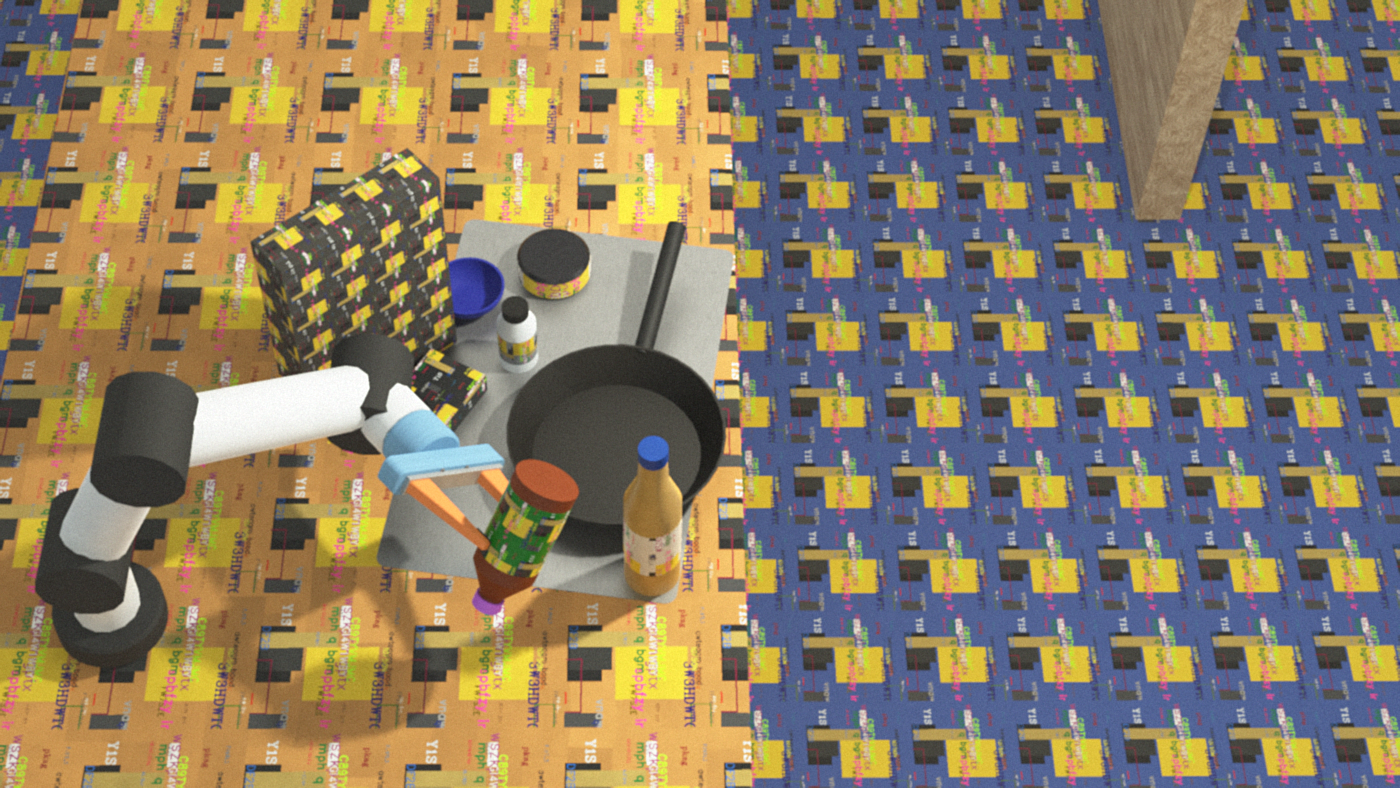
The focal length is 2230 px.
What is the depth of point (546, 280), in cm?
256.4
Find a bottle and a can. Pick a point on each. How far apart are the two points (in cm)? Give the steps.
Bottle: pixel (652, 523), depth: about 224.5 cm
Can: pixel (553, 263), depth: about 257.8 cm
Gap across the image: about 30.7 cm
Depth gap = 257.8 - 224.5 = 33.3 cm
Distance = sqrt(gap across the image^2 + depth gap^2) = sqrt(30.7^2 + 33.3^2) = 45.3 cm
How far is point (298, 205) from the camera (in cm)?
266.8
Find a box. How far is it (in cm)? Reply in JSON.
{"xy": [447, 387], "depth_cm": 247.8}
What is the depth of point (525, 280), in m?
2.581
